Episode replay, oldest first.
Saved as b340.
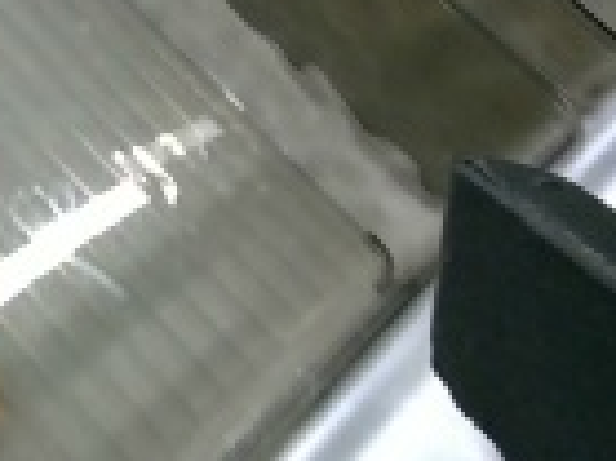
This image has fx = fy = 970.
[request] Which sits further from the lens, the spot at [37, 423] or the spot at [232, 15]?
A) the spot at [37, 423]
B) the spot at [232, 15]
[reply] B) the spot at [232, 15]
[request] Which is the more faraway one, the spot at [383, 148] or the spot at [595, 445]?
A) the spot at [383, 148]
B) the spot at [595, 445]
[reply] A) the spot at [383, 148]
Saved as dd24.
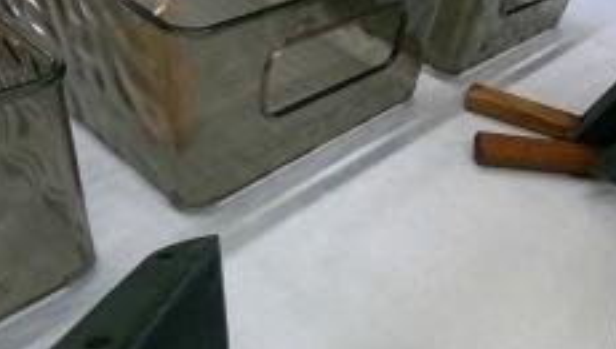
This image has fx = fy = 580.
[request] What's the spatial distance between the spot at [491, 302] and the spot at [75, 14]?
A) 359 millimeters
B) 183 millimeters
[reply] B) 183 millimeters
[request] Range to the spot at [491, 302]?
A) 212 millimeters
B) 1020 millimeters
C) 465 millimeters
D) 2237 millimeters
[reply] A) 212 millimeters
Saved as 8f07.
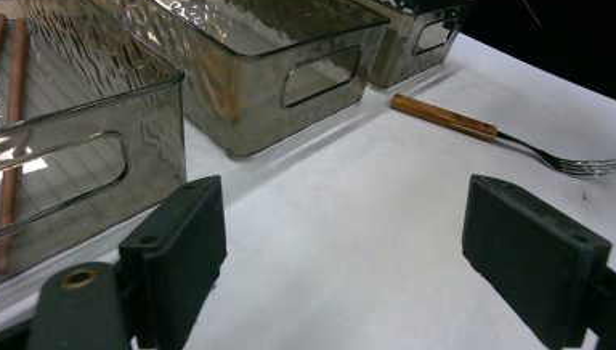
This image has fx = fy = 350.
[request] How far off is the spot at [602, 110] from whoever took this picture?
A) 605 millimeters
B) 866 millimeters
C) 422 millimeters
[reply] C) 422 millimeters
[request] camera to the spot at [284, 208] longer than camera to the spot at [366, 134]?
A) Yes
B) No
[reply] B) No
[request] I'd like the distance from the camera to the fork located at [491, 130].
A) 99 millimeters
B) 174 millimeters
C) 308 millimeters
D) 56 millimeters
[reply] C) 308 millimeters
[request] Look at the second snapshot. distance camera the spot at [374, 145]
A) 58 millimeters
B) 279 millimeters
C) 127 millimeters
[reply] B) 279 millimeters
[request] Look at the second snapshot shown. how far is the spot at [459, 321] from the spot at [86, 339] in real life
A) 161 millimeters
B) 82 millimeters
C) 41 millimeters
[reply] A) 161 millimeters
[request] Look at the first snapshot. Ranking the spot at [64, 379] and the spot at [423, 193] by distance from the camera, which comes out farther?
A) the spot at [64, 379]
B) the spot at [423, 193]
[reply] B) the spot at [423, 193]
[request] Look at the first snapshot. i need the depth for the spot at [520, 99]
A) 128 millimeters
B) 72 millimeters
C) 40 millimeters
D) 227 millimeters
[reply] D) 227 millimeters
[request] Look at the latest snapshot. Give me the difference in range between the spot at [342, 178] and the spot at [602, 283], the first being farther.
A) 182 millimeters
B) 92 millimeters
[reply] A) 182 millimeters
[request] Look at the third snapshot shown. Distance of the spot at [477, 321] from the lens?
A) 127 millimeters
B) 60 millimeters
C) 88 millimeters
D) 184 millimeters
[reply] D) 184 millimeters
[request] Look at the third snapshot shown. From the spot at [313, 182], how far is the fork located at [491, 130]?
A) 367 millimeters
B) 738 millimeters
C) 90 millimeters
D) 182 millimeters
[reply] D) 182 millimeters
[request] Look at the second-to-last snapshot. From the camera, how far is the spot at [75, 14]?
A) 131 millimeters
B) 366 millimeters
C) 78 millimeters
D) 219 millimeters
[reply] D) 219 millimeters
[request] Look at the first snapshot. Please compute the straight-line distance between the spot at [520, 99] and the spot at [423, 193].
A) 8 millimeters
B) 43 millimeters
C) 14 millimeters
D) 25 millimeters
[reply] B) 43 millimeters
